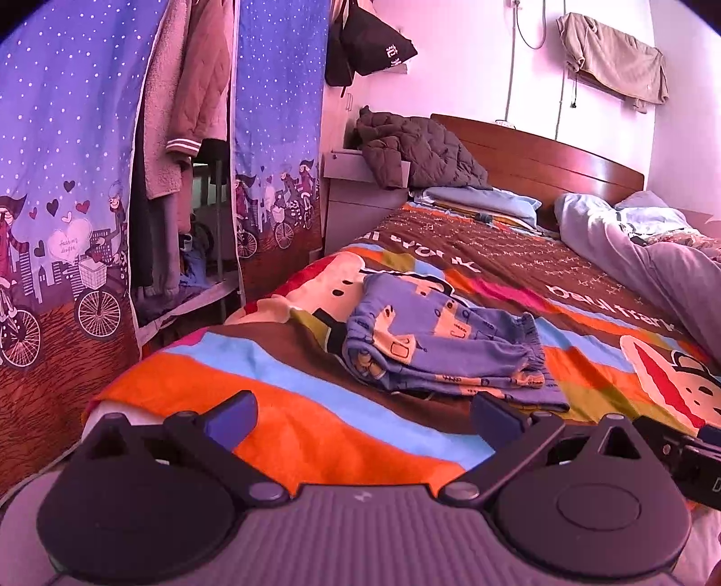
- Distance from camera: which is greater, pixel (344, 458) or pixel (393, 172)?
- pixel (393, 172)
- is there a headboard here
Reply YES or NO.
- YES
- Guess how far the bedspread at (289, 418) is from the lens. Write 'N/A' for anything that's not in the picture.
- 170 mm
